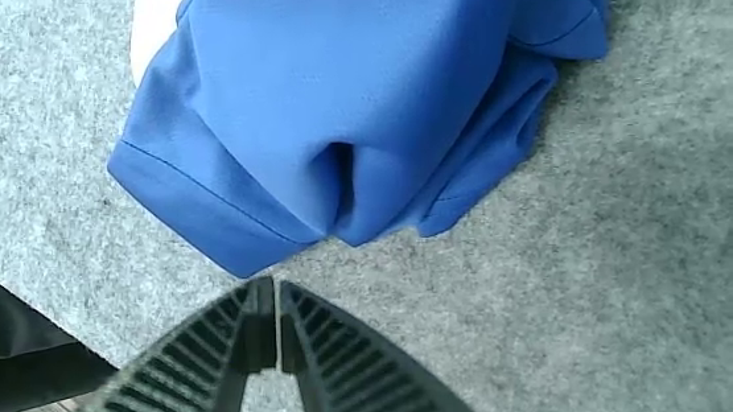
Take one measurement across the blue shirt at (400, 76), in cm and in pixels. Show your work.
Physical size ≈ 15.8 cm
Endpoints: (134, 76), (558, 76)
Apparent size = 558 − 134 = 424 px
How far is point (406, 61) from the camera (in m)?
0.144
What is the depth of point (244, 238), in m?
0.231
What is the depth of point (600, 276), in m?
0.214
